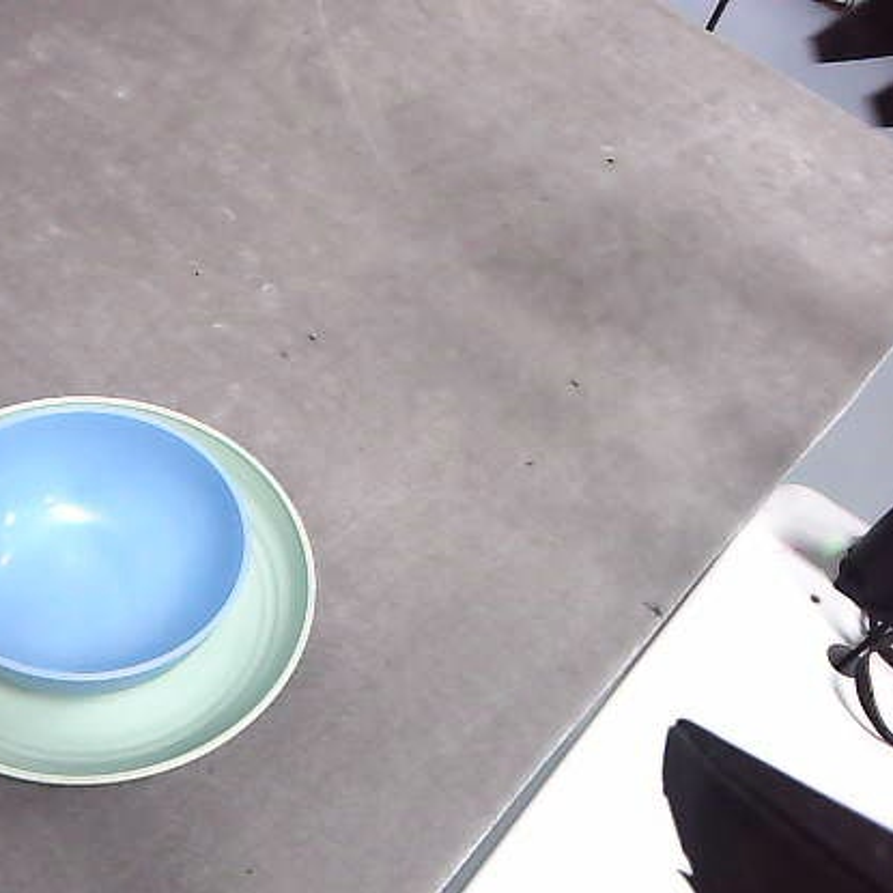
Operator: Fingertips: closer than 0.48 m to the plate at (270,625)? (yes/no)
Robot: yes
Operator: How far forward until the jaws are level with the bowl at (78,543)? Tell me briefly.
Robot: 0.328 m ahead.
Operator: The gripper must shift which way to line up with the bowl, left or right? Tell me briefly.
Robot: The bowl? left.
